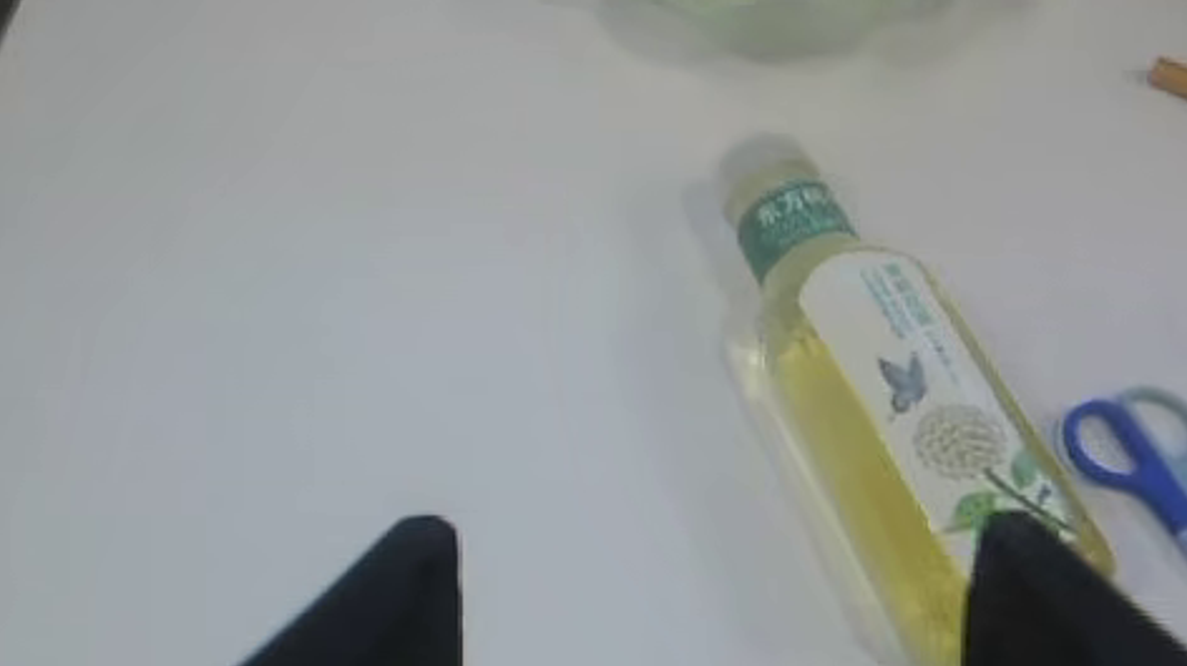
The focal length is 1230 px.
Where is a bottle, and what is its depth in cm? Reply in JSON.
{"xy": [909, 428], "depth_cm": 37.0}
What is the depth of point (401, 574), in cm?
10.2
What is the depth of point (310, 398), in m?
0.44
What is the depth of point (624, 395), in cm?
44.6
